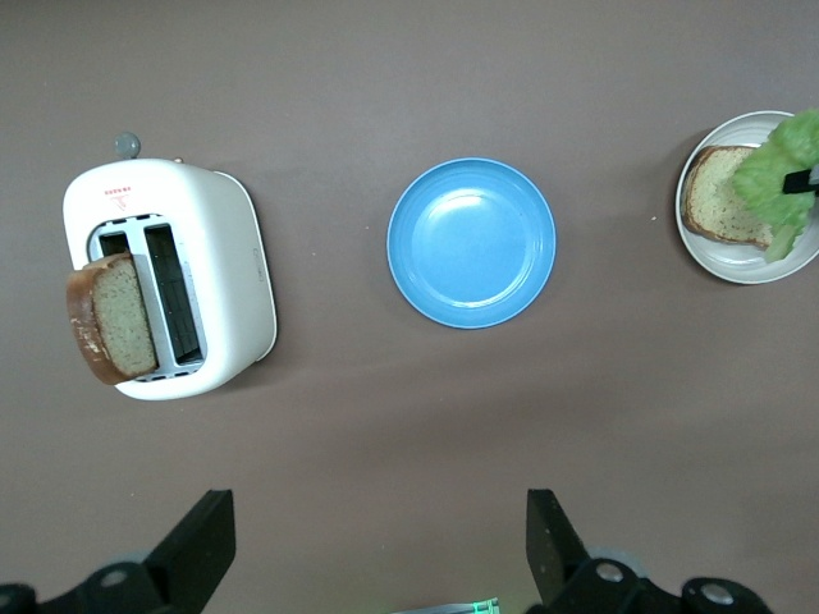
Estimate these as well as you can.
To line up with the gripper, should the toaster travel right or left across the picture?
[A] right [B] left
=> [A]
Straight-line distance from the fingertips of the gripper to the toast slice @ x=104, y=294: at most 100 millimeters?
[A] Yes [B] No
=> [B]
